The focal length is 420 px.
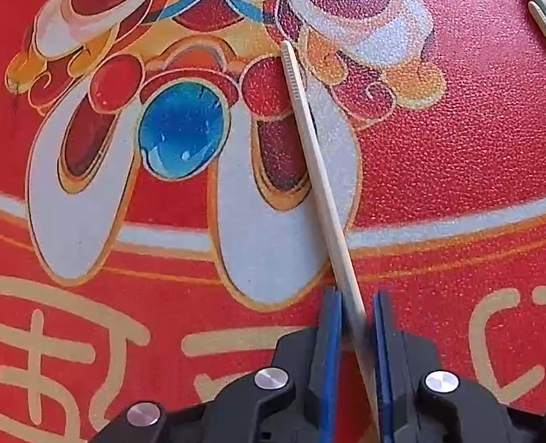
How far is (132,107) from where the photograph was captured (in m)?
0.152

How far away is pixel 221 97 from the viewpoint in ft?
0.494

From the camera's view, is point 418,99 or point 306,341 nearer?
point 306,341

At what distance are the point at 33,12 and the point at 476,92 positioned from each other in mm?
217

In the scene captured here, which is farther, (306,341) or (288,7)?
(288,7)

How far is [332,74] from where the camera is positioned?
15.1 centimetres

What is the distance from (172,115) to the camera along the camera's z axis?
150mm

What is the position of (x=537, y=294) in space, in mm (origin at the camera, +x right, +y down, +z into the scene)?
(95, 29, 128)

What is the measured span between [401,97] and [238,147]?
64mm

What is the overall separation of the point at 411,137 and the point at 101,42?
0.138 metres

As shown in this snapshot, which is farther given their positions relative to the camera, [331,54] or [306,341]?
[331,54]

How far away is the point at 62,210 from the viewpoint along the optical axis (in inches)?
5.67

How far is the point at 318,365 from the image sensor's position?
3.42 inches

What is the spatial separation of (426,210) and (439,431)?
0.282ft

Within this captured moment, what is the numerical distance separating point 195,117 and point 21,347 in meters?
0.112

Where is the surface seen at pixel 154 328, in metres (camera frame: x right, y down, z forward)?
(-0.041, 0.036, 0.133)

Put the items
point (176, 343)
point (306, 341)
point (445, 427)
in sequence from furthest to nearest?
point (176, 343) > point (306, 341) > point (445, 427)

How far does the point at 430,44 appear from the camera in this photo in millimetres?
153

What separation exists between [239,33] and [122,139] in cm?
6.3

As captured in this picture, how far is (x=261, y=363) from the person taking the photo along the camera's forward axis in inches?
5.08

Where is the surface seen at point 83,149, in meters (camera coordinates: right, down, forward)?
(-0.075, -0.026, 0.149)

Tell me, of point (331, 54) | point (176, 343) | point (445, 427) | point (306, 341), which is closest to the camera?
point (445, 427)

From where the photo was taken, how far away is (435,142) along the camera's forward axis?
14.3cm
